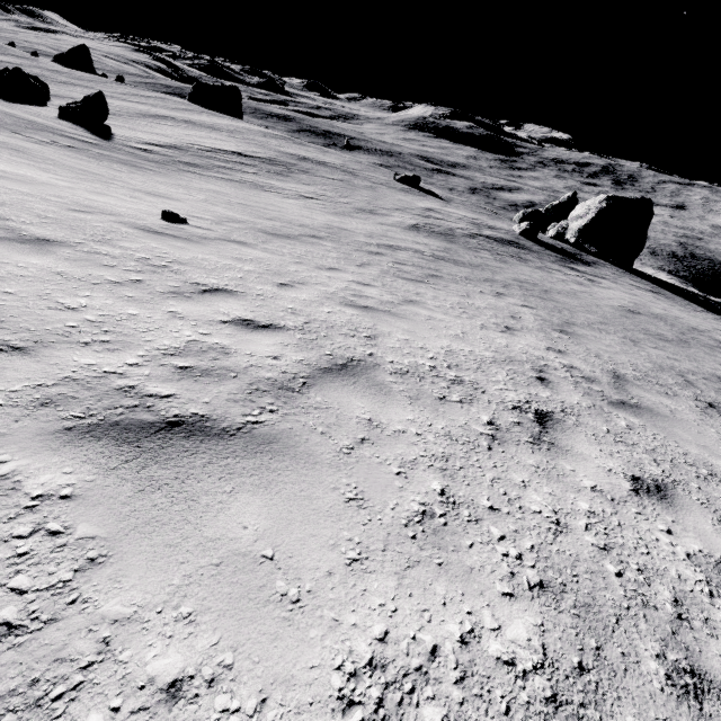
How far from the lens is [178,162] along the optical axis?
66.1 ft

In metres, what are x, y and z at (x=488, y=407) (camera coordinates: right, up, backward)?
(1.33, -0.49, -3.74)

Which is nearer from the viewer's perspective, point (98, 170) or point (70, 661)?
point (70, 661)

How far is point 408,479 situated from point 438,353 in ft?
8.86

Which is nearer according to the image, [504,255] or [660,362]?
[660,362]

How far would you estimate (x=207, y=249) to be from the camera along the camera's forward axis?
648cm

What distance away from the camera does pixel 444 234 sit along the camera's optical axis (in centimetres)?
2034

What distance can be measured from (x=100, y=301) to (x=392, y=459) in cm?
302

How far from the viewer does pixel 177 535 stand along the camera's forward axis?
151 centimetres

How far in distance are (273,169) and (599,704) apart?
99.0 ft

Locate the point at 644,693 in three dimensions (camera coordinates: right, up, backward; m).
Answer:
(1.21, -1.41, -1.53)

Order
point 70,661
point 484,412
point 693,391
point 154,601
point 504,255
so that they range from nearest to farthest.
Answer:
point 70,661 → point 154,601 → point 484,412 → point 693,391 → point 504,255

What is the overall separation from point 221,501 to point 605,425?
14.4 feet

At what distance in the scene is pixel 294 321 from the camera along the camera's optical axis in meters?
4.35

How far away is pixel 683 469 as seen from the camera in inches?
152

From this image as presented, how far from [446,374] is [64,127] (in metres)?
26.3

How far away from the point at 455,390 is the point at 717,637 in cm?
243

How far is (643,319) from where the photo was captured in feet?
47.2

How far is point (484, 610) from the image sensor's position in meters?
1.65

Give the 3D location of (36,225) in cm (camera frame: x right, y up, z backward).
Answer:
(-436, 181, -485)

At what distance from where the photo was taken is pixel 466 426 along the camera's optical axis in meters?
3.24

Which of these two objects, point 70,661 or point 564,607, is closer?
point 70,661

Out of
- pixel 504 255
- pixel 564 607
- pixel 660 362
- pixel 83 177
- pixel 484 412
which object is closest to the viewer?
pixel 564 607
